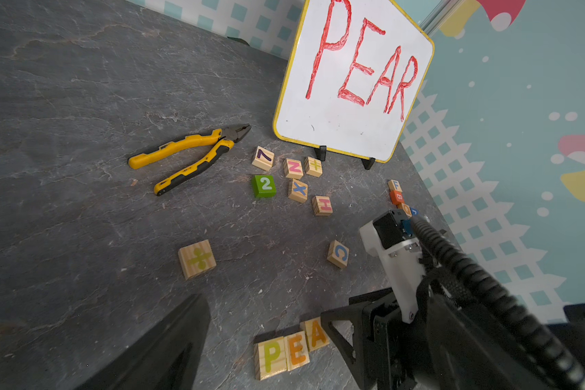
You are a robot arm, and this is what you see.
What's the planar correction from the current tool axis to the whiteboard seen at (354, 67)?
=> Roughly 7.3 cm to the right and 6.6 cm up.
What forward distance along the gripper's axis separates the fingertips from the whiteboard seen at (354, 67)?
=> Still 40.9 cm.
